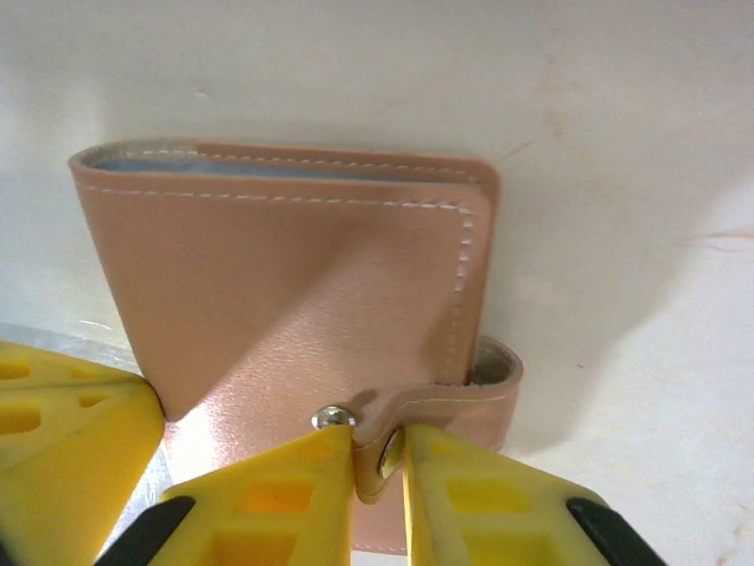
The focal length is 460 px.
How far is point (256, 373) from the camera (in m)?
0.095
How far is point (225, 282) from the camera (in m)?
0.085
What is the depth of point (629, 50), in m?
0.073
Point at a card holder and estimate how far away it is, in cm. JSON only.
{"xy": [289, 282], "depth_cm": 8.3}
